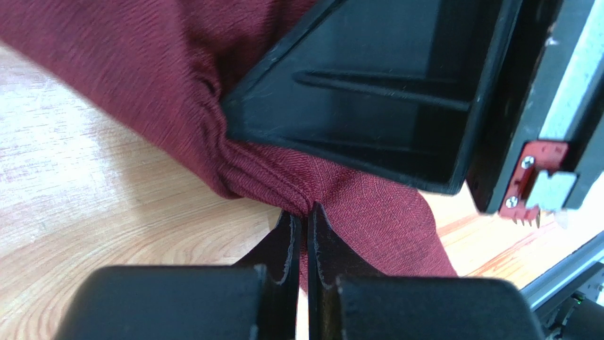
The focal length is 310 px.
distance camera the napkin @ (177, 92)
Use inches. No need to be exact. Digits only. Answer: 4
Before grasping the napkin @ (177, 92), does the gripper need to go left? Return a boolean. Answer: true
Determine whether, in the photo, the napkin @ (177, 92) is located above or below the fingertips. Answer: above
